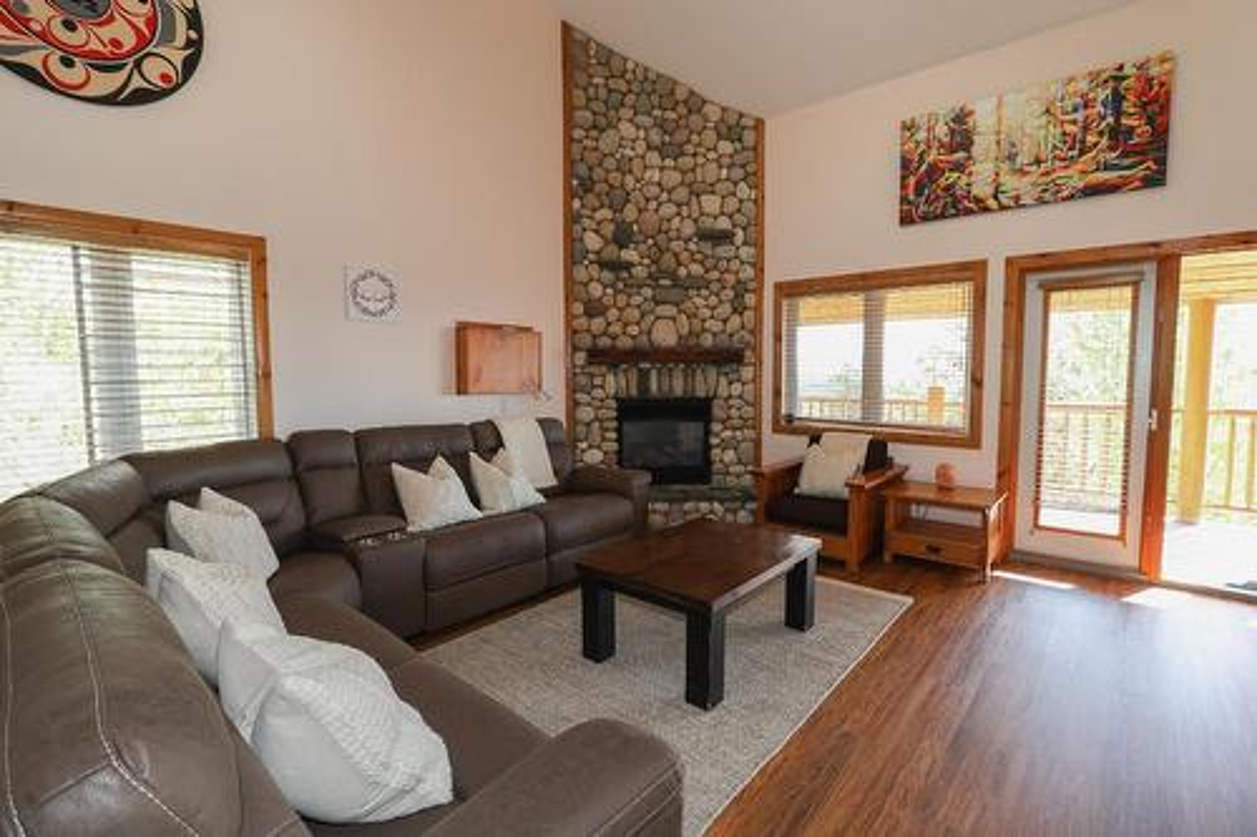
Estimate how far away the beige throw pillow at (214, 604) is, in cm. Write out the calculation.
Edge pixels: (146, 551), (217, 661)
Actual span ~ 27.2 cm
Span in the image = sqrt((217 - 146)**2 + (661 - 551)**2) = 131 px
Focal length ~ 610 px
Depth = focal length * actual span / span in the image = 610 * 27.2 / 131 = 126.7 cm
